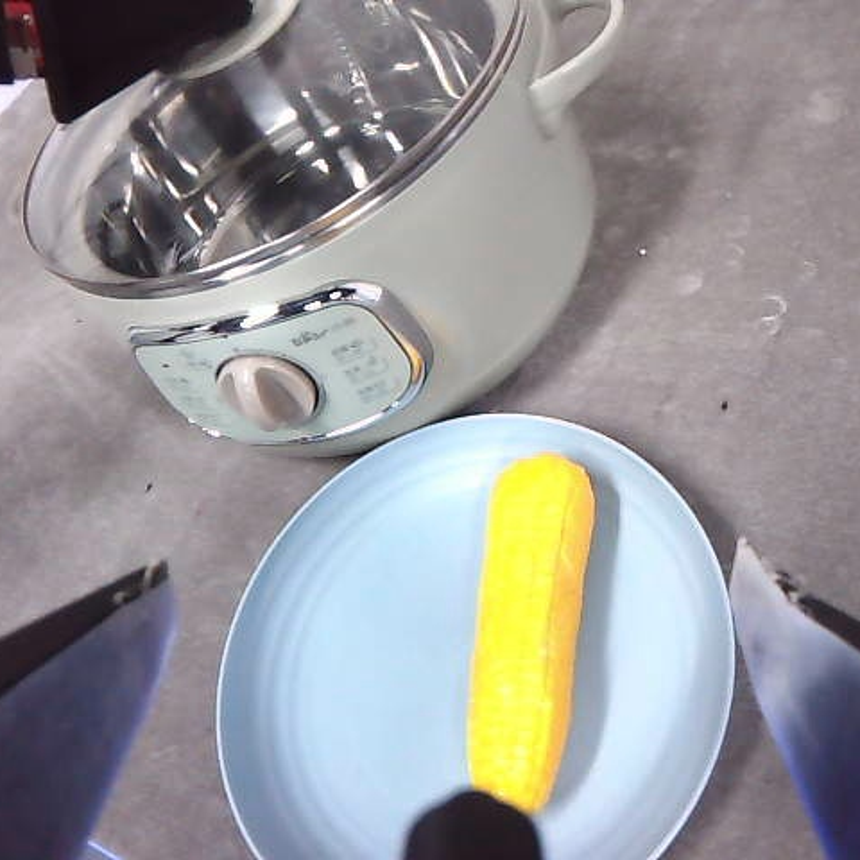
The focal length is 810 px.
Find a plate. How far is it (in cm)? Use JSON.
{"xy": [321, 662], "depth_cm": 33.8}
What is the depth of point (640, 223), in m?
0.422
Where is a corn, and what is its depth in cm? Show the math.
Pixel: (533, 629)
Edges: (506, 799), (549, 454)
Apparent size = sqrt((549 - 506)^2 + (799 - 454)^2) = 348 px
True size: about 12.3 cm
Depth = focal length * true size / apparent size = 810 * 12.3 / 348 = 28.6 cm
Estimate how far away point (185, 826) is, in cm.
32.4
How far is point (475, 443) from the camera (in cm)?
35.6
